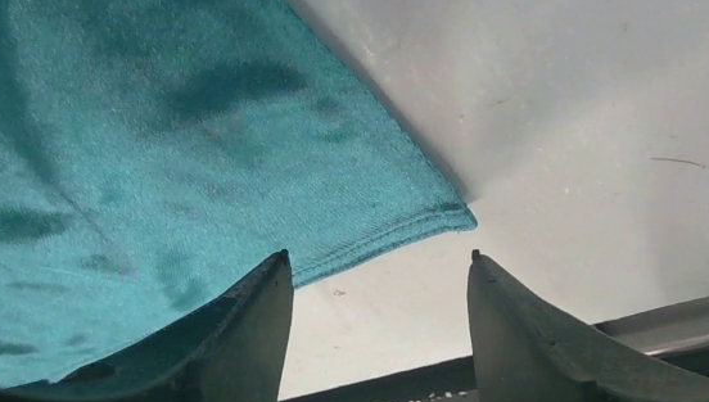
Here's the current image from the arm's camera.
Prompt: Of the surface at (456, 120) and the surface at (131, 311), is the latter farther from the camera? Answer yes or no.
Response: Yes.

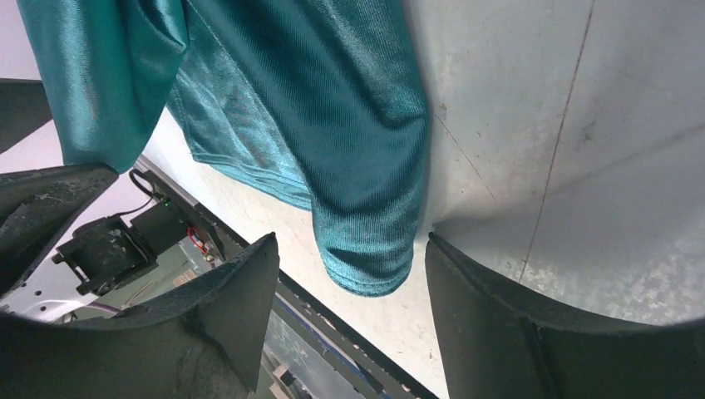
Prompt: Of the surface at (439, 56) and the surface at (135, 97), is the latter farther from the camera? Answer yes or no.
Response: Yes.

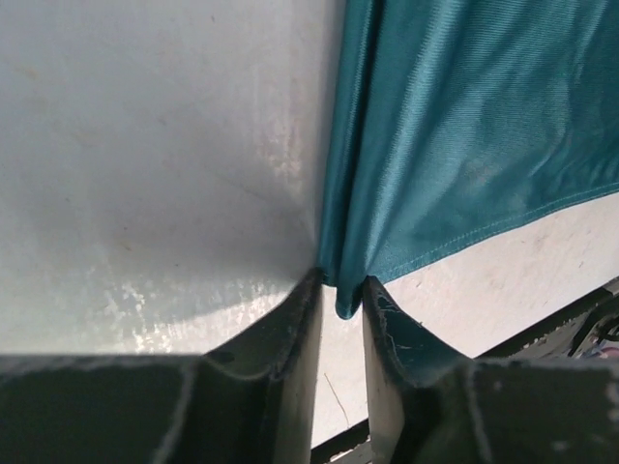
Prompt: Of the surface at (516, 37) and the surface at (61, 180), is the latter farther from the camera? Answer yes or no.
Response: No.

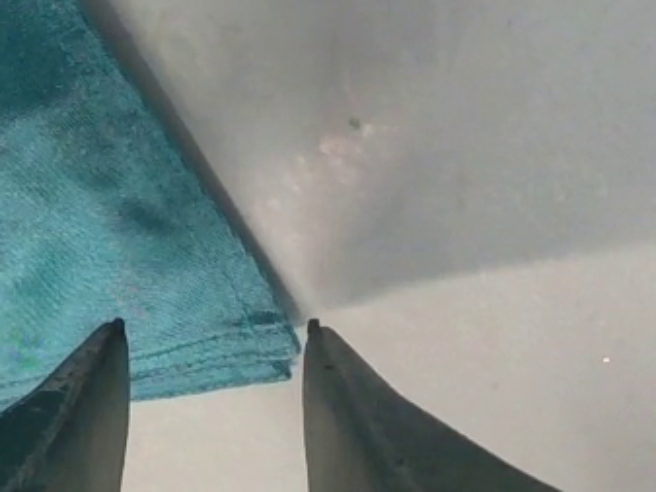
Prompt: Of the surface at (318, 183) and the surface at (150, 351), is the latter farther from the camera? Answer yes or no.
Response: Yes.

